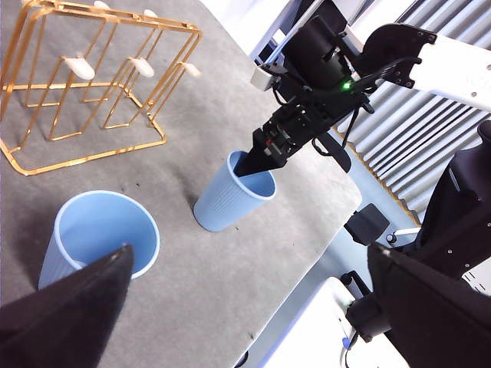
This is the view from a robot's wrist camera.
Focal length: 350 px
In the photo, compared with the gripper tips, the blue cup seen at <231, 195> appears higher.
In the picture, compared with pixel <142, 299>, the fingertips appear higher.
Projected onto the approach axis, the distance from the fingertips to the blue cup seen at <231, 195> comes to 300 millimeters.
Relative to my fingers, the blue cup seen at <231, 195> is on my left.
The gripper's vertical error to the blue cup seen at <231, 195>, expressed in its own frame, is 99 millimeters down.
